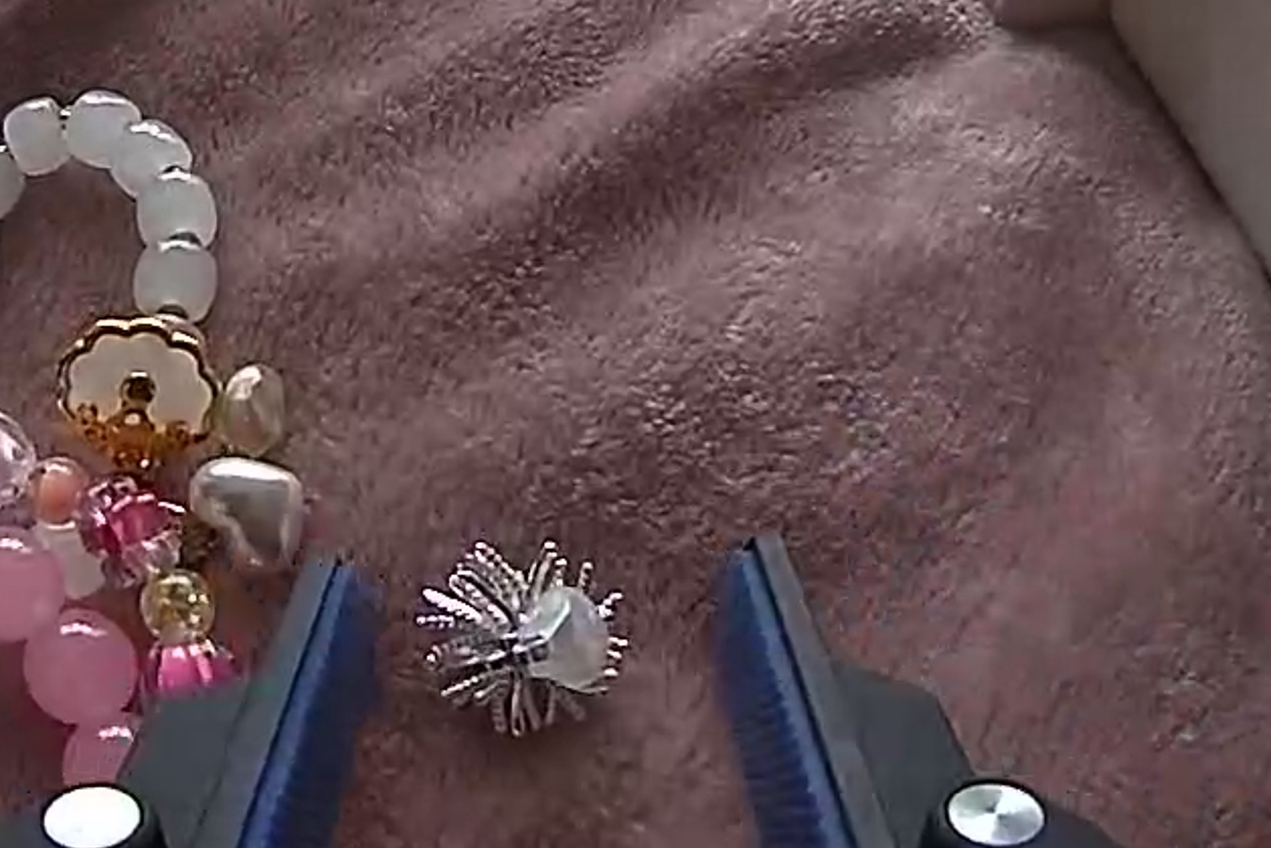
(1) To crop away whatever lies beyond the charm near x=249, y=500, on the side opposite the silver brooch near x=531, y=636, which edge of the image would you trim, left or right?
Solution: left
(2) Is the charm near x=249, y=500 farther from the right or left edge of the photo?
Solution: right
